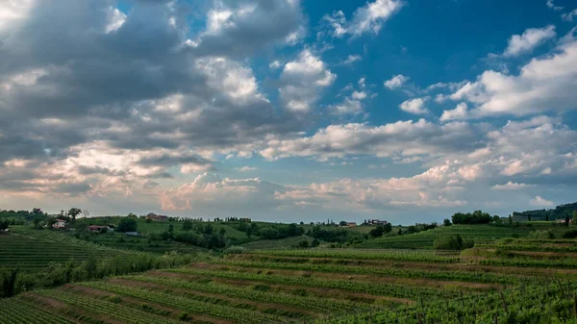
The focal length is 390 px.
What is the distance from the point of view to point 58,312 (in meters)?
69.9

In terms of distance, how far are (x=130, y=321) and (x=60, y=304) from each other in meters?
30.7

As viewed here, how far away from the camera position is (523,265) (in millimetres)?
56156

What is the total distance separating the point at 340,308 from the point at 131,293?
4465cm

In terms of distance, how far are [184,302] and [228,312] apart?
1216 cm

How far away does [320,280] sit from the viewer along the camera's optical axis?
64.1 m

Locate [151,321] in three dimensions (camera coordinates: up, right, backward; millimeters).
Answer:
(-21480, -18439, -52875)

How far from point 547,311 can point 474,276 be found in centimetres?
2961

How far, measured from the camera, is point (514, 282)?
1896 inches

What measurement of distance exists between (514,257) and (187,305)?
50.2m

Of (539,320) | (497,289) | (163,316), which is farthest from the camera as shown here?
(163,316)

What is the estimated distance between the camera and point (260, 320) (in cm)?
4812

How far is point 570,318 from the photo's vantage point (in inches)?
911

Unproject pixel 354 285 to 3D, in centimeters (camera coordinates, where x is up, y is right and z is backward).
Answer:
(-1827, 978, -5831)

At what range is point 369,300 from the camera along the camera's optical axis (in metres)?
51.3

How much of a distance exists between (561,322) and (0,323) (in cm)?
7565

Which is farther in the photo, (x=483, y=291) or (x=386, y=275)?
(x=386, y=275)

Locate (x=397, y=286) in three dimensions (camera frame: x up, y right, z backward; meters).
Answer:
(-17.20, 15.13, -54.47)

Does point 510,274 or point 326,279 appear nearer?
point 510,274

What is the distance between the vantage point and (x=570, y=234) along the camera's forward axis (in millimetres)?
79188

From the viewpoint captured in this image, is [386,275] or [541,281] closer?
[541,281]

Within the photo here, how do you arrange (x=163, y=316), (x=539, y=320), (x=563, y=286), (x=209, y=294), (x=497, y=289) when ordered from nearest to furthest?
(x=539, y=320) < (x=563, y=286) < (x=497, y=289) < (x=163, y=316) < (x=209, y=294)

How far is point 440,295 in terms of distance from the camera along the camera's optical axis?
48.0m
